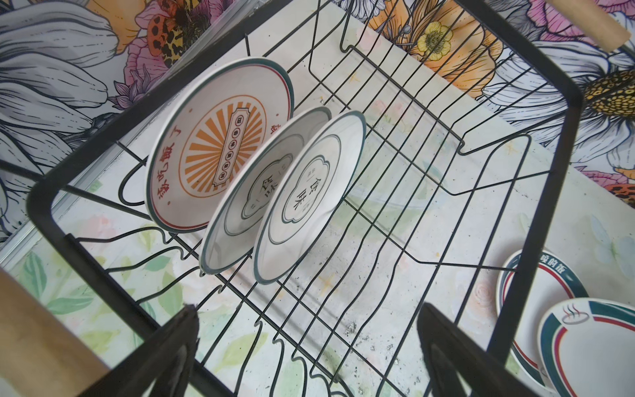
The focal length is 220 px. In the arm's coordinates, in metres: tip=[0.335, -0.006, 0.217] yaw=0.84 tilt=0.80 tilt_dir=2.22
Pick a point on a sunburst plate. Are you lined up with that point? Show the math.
Sunburst plate: at (219, 145)
Where the gripper would land, going straight down: (276, 286)
Offset right in the image ≈ -0.065 m
Offset up in the image ≈ 0.125 m
Image right, in the arm's axes = (cos(yaw), sin(yaw)) = (cos(0.84), sin(0.84)) = (0.667, 0.745)
Image up, in the arm's axes = (-sin(yaw), cos(yaw)) = (-0.745, 0.667)
Move = offset right · image right + offset up · image up = -0.065 · (0.667, 0.745) + 0.125 · (-0.745, 0.667) = (-0.136, 0.035) m
Goal = tip + move = (0.335, -0.006) + (-0.136, 0.035) = (0.199, 0.029) m
Distance to move = √((-0.136)² + 0.035²) = 0.140 m
Lined up (within 0.02 m)? 0.140 ≥ 0.02, so no
